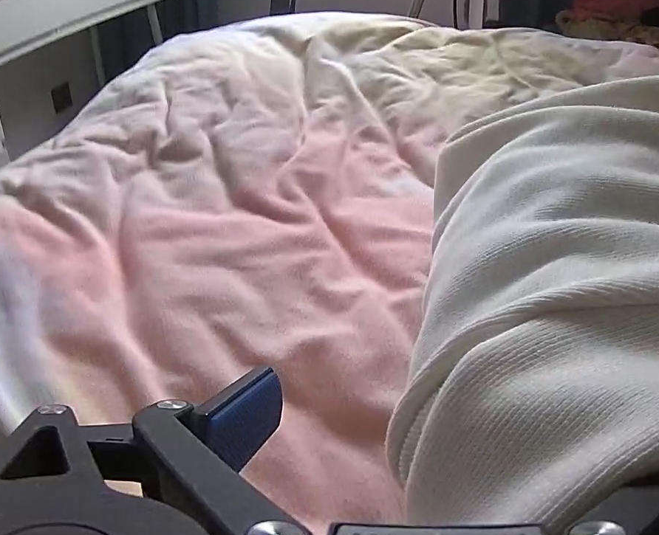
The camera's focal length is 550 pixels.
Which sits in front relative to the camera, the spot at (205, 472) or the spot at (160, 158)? the spot at (205, 472)
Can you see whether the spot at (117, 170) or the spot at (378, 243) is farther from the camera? the spot at (117, 170)
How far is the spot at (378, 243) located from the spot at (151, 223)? ~0.129 m
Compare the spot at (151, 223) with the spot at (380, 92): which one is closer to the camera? the spot at (151, 223)
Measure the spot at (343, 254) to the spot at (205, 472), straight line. ~0.195 m
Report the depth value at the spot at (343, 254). ~0.270 m
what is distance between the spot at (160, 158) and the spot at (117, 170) ~0.031 m
